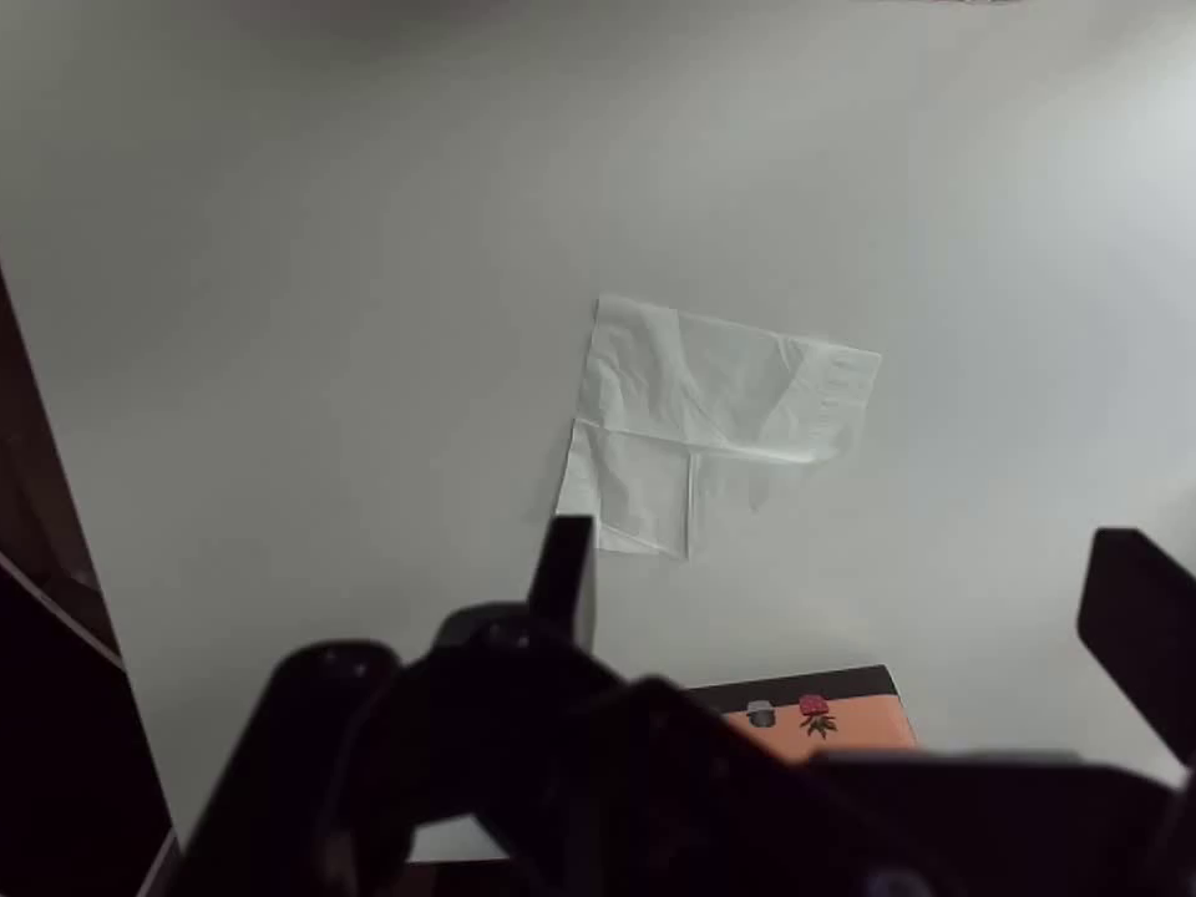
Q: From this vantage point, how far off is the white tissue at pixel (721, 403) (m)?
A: 0.691 m
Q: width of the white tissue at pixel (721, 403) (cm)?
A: 19.2 cm
